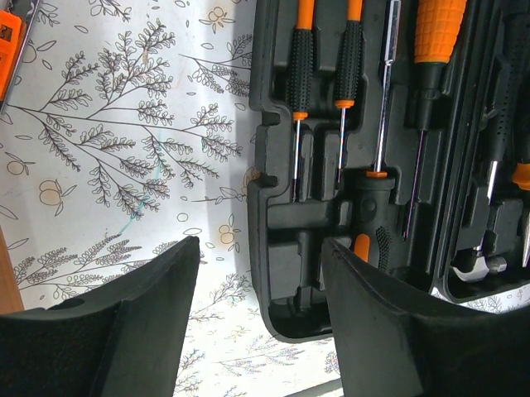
Operator: Suppose the thick orange handle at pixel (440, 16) was the goal and the gripper had been traveling to the left as the camera sees it. Has it overshot or stopped short?
A. overshot
B. stopped short
Robot: A
Operator: Hit the thick orange handle sideways toward the farthest side edge of the frame. Which way is that, right or left?
A. right
B. left
Robot: B
